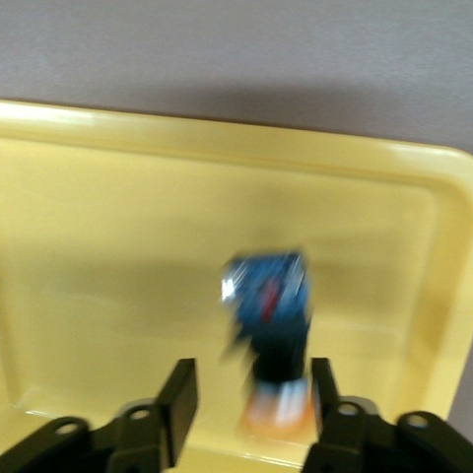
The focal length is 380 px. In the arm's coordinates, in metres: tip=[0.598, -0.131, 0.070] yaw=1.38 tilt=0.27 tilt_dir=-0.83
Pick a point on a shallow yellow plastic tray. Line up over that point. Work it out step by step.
Shallow yellow plastic tray: pixel (103, 219)
Going straight down, the gripper lands at: (265, 340)
Error right in the image ≈ -0.109 m
Error up in the image ≈ 0.046 m
Image right, in the arm's axes = (cos(yaw), sin(yaw)) = (cos(1.38), sin(1.38)) = (0.190, 0.982)
Image up, in the arm's axes = (-sin(yaw), cos(yaw)) = (-0.982, 0.190)
Move = error right * image right + error up * image up = -0.109 * (0.190, 0.982) + 0.046 * (-0.982, 0.190) = (-0.066, -0.098) m
New position = tip + move = (0.598, -0.131) + (-0.066, -0.098) = (0.532, -0.229) m
Length of the move = sqrt((-0.066)^2 + (-0.098)^2) = 0.118 m
Lined up before moving (within 0.02 m)? 0.118 >= 0.02, so no
